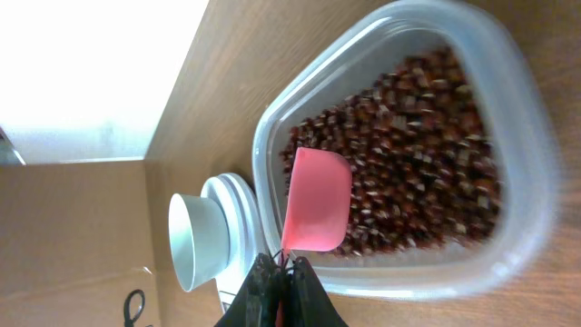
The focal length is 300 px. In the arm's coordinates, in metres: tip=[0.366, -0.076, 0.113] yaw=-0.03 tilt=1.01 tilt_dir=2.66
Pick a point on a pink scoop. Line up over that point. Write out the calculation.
Pink scoop: at (320, 192)
Spot straight below the gripper: (424, 232)
Gap right in the image ≈ -0.003 m
Gap up in the image ≈ 0.024 m
Image right, in the arm's axes = (cos(yaw), sin(yaw)) = (cos(-0.03), sin(-0.03)) = (1.000, -0.030)
Image up, in the arm's axes = (-sin(yaw), cos(yaw)) = (0.030, 1.000)
Move = gap right · image right + gap up · image up = -0.003 · (1.000, -0.030) + 0.024 · (0.030, 1.000) = (-0.002, 0.024) m
New position = tip + move = (0.366, -0.076) + (-0.002, 0.024) = (0.364, -0.052) m
Distance to move = √((-0.002)² + 0.024²) = 0.024 m
Already lined up (within 0.02 m)? 0.024 ≥ 0.02, so no
